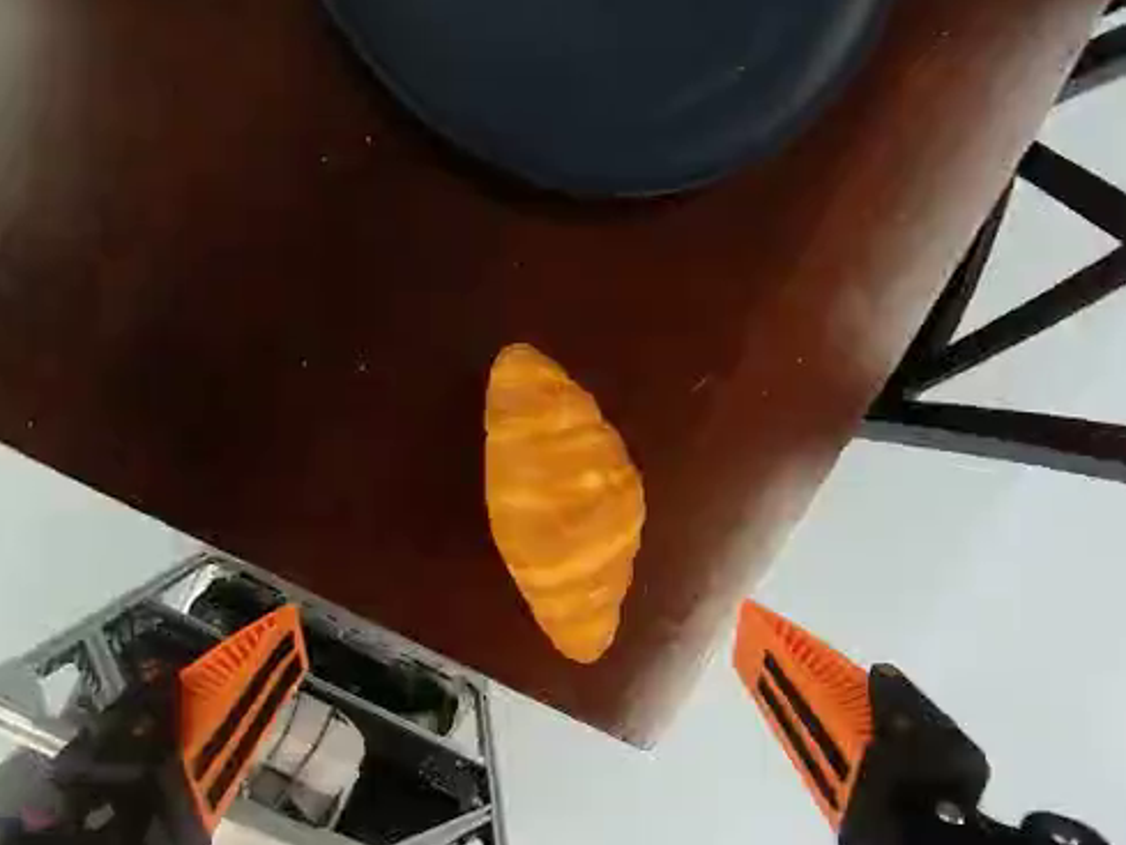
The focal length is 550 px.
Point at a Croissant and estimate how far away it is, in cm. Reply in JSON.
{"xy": [567, 500], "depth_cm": 22.1}
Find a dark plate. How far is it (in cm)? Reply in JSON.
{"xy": [602, 63], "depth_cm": 22.9}
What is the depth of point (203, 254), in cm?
22.9
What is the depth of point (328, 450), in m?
0.25
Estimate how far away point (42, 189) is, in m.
0.22
